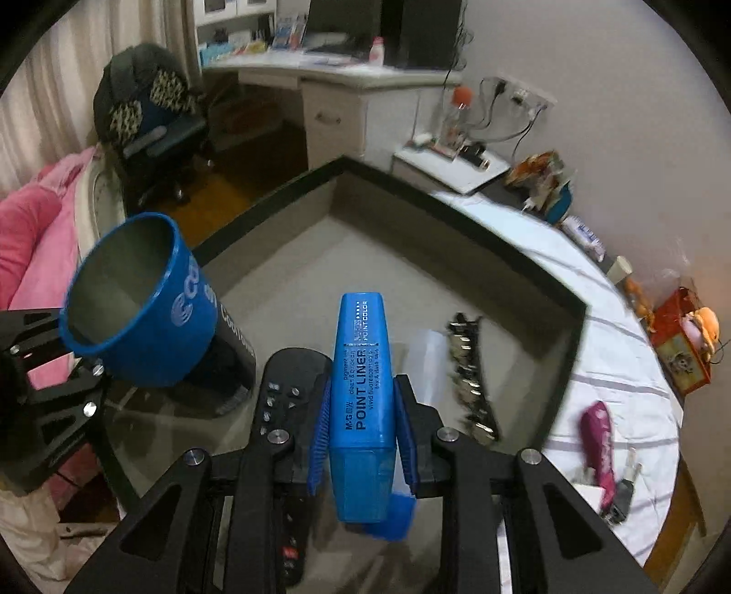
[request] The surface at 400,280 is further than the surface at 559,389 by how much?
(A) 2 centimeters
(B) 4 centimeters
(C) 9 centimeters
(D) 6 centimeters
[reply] (C) 9 centimeters
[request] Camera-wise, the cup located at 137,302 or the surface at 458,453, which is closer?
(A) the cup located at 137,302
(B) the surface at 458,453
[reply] (B) the surface at 458,453
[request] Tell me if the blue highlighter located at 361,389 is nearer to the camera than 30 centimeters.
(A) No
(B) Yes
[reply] (B) Yes
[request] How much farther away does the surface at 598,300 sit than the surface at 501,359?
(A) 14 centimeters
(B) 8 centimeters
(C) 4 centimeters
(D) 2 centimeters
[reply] (C) 4 centimeters
